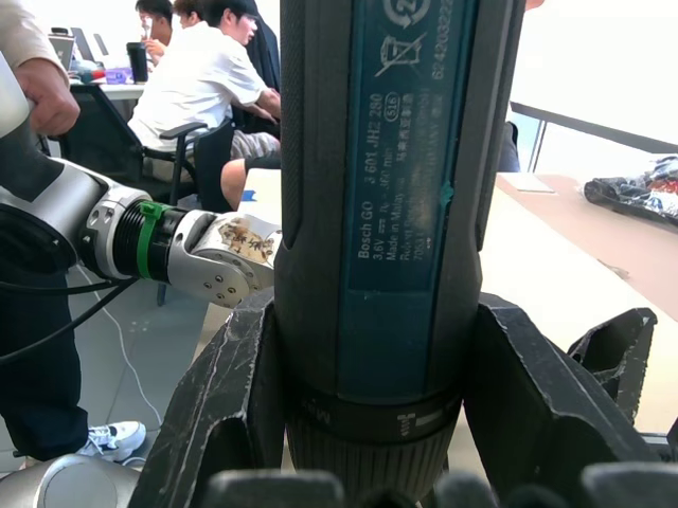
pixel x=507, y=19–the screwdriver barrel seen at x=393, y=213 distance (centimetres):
3
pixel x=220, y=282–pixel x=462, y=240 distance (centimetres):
23
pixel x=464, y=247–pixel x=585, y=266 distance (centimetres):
44
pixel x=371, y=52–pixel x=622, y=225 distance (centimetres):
61
